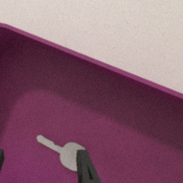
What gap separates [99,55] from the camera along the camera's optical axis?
0.20m

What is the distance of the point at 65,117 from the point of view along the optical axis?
20.4 cm

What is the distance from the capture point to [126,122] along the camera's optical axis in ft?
0.64

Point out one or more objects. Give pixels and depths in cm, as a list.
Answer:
- key [64,151]: 20.0 cm
- bin [127,135]: 19.5 cm

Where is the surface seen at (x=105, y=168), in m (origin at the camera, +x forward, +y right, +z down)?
(0.197, 0.013, 0.073)

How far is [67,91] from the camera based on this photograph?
20.4 cm

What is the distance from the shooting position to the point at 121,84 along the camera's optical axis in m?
0.20

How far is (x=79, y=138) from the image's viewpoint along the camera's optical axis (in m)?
0.20

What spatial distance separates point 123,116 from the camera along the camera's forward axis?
0.20 meters

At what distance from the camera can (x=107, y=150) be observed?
19.8 cm
